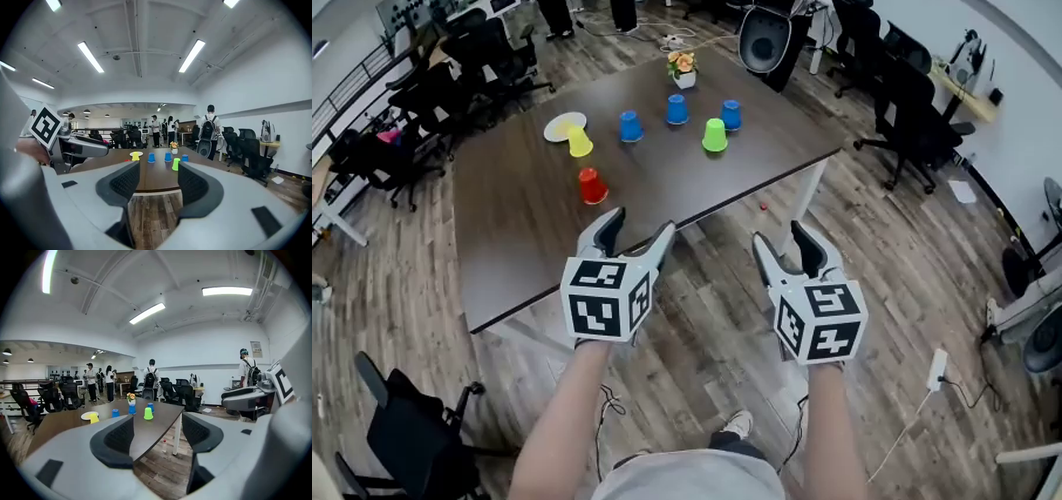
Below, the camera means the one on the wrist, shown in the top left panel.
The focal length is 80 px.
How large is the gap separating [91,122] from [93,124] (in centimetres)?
28.3

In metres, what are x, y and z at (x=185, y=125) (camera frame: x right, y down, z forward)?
(1.970, 0.049, 4.774)

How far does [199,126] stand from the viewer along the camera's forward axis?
3354 mm

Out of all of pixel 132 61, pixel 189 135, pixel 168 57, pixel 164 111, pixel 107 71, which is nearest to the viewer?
pixel 168 57

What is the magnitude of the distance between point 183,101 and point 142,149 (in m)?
2.93

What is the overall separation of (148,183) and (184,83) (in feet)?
12.97

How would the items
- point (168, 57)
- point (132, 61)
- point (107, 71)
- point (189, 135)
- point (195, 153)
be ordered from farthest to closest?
point (189, 135) > point (107, 71) > point (132, 61) > point (168, 57) > point (195, 153)

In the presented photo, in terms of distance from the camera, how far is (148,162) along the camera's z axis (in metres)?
0.66

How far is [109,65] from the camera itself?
2.32 metres

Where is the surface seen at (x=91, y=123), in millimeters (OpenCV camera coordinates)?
(-4590, -89, 4478)

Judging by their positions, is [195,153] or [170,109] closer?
[195,153]

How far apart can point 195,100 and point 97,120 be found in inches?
241.36

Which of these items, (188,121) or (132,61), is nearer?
(132,61)

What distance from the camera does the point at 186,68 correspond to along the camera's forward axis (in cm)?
184.9

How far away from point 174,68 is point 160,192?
11.582 ft

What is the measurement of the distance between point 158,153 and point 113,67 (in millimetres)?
3603

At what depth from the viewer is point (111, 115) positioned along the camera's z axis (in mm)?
4757

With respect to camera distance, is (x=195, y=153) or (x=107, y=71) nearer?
(x=195, y=153)

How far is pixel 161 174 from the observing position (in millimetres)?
469

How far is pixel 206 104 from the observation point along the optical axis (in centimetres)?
278.0

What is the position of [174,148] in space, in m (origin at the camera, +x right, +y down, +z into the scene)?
(0.214, 0.274, 0.849)

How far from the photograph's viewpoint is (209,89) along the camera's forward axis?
2485 mm

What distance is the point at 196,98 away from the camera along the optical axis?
3.28 meters
